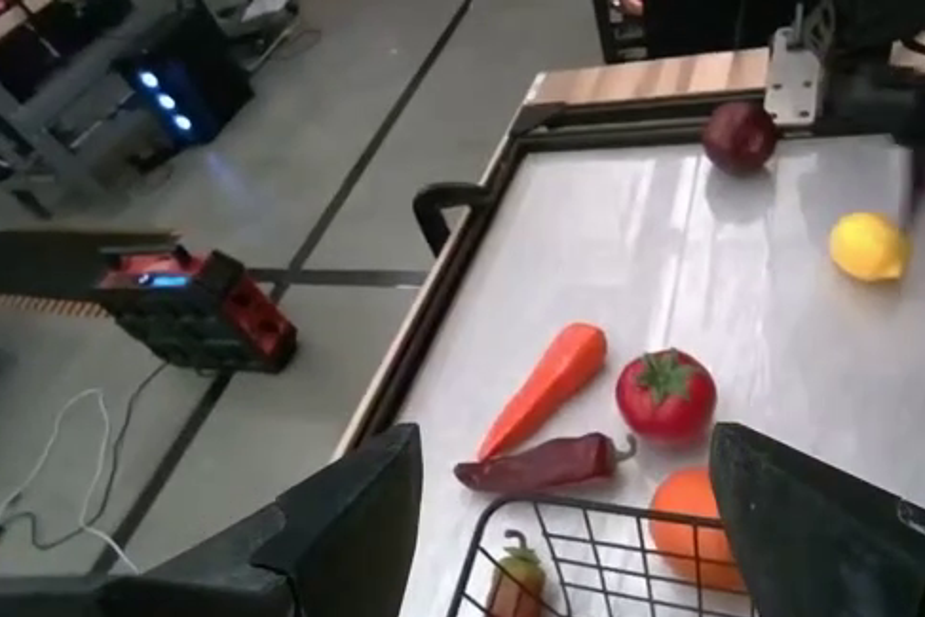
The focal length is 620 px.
Is it the orange located at (682, 496) or the red tomato located at (665, 392) that is farther from the gripper's fingertips?
(a) the orange (b) the red tomato
-> b
How do I get the orange located at (682, 496) to the location of the red pepper located at (565, 462)? Answer in camera directions: left/right, up/down, forward/back.
(a) right by 6.4 cm, then up by 0.7 cm, then forward by 7.4 cm (b) left by 6.4 cm, then up by 0.7 cm, then forward by 7.4 cm
-> b
